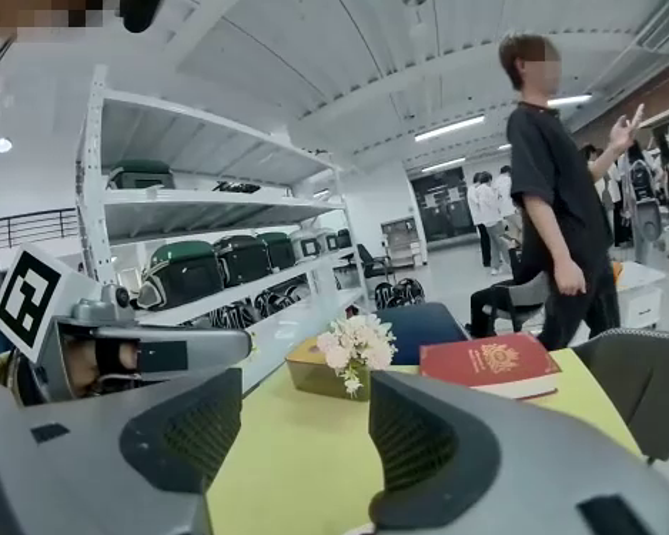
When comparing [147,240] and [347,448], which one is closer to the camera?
[347,448]

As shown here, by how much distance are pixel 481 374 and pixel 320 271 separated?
206.1 centimetres

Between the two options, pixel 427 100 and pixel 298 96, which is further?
pixel 427 100

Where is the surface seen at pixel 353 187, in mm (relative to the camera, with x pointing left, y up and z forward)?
(-513, 2070, 5445)

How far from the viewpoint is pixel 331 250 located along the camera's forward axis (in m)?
1.987

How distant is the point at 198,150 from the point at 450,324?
59.56 inches

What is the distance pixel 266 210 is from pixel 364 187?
4.565 meters

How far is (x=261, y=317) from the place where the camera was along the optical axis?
2.702 m

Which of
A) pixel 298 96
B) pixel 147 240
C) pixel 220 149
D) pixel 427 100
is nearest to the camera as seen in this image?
pixel 147 240

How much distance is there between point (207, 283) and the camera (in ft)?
2.499

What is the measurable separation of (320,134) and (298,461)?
382.1 cm

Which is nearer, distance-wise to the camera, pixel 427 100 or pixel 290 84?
pixel 290 84

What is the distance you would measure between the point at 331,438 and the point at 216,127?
51.11 inches

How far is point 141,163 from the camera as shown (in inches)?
25.14

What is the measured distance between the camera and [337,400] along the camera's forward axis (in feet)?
1.499

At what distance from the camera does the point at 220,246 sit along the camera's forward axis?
0.929m

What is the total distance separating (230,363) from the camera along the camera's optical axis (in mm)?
132

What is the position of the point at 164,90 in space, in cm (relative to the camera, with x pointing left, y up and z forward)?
(128.6, 143.9, 108.6)

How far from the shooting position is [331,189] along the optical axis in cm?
567.2

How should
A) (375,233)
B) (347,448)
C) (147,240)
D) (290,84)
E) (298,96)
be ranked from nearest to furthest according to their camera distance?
(347,448) → (147,240) → (290,84) → (298,96) → (375,233)

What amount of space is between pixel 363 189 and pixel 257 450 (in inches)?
222.27

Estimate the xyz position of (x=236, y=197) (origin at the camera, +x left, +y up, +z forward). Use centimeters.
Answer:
(44.4, 32.5, 89.0)

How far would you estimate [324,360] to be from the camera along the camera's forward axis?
1.549ft
